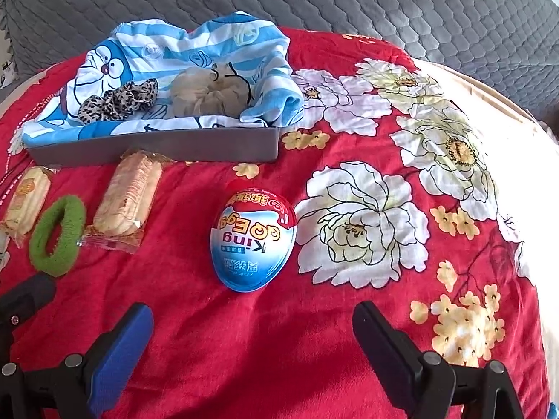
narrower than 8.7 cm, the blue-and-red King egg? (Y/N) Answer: Y
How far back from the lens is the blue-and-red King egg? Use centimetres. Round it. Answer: ~15 cm
